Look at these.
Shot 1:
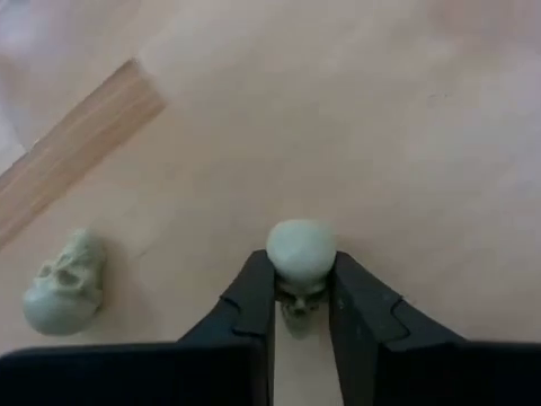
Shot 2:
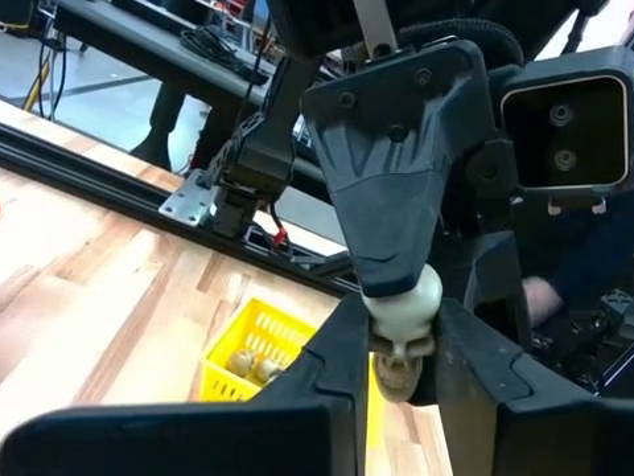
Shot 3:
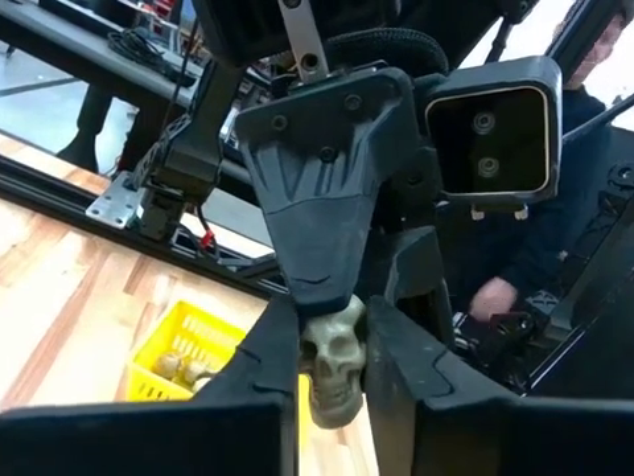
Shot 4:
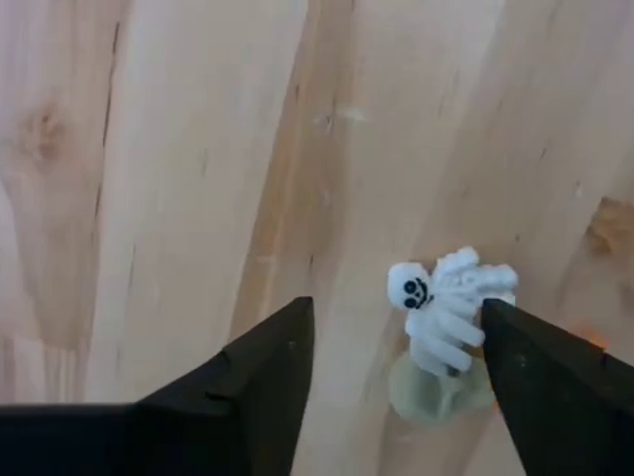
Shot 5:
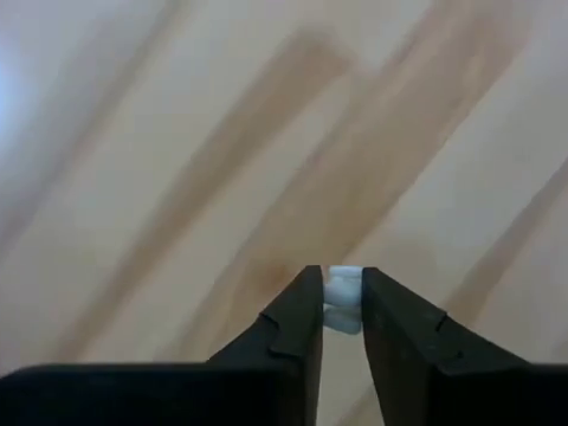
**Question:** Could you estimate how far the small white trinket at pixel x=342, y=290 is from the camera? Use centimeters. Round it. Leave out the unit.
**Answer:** 11

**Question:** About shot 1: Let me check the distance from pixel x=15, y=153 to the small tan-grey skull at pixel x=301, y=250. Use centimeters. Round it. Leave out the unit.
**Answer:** 11

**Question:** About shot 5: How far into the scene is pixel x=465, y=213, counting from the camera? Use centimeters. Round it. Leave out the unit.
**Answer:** 16

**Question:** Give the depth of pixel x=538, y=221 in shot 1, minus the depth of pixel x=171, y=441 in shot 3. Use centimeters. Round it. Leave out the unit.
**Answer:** 7

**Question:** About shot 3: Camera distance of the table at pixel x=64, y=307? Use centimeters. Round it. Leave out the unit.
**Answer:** 39

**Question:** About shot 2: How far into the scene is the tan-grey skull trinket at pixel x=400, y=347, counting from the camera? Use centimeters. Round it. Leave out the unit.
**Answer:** 10

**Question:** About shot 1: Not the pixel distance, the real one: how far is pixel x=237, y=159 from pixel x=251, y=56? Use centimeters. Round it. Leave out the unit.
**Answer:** 3

